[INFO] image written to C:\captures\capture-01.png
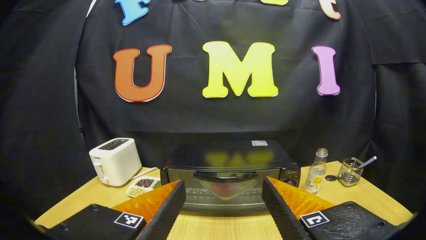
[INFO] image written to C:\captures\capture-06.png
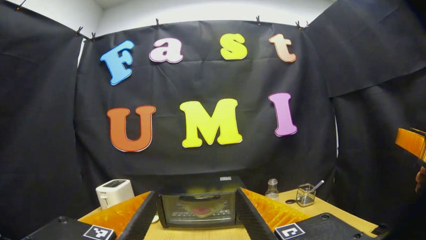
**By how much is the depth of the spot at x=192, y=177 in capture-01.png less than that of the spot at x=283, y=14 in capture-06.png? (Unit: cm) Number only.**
84.2

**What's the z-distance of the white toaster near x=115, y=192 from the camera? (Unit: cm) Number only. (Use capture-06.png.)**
57.3

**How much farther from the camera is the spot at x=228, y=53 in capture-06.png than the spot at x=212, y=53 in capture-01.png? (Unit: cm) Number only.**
36.9

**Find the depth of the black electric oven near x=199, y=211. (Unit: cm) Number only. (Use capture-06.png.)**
52.2

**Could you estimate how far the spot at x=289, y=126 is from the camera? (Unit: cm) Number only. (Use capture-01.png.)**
66.6

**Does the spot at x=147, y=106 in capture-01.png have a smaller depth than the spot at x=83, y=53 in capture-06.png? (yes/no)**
yes

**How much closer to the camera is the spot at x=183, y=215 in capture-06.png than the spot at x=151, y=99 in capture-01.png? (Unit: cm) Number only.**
16.4

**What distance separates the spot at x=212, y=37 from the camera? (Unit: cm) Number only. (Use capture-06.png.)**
103.6

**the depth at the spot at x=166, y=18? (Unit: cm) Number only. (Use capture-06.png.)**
105.1

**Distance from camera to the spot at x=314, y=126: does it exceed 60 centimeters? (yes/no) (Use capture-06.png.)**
yes

